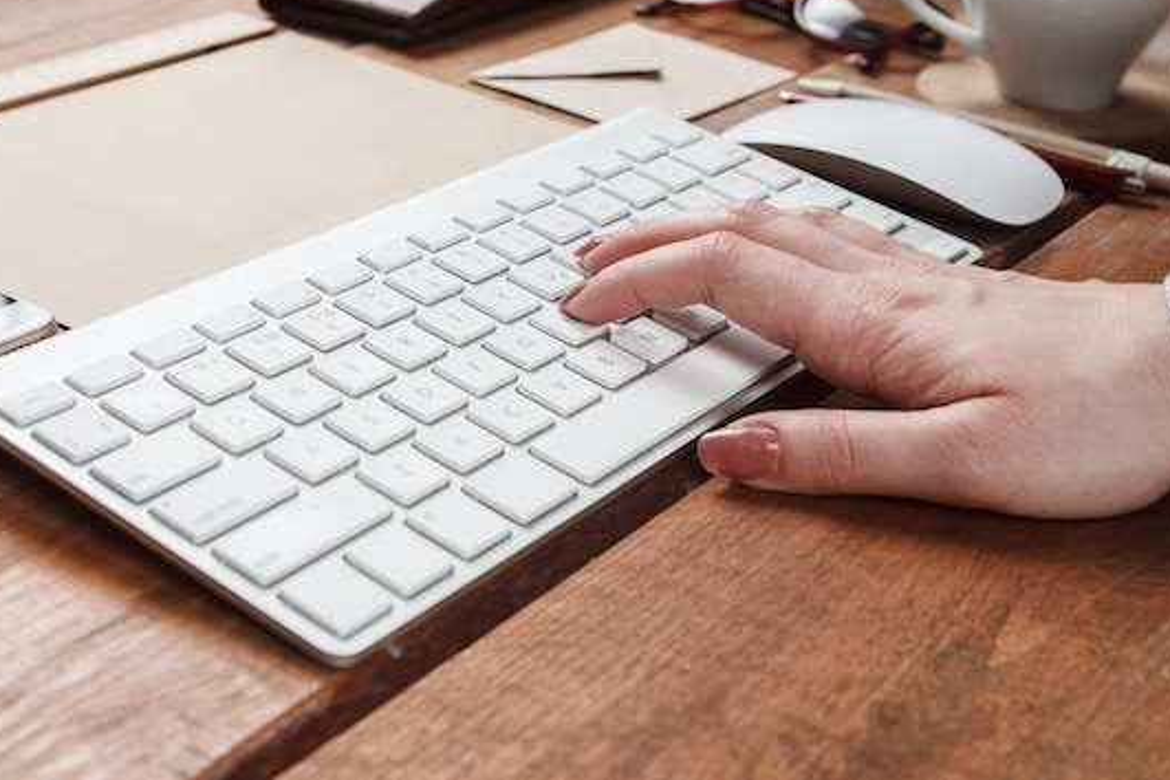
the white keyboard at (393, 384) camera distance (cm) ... 56.5
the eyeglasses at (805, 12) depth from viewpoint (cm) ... 87.2
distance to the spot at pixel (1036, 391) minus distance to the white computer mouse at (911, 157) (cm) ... -12.4
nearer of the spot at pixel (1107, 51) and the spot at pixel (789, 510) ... spot at pixel (789, 510)
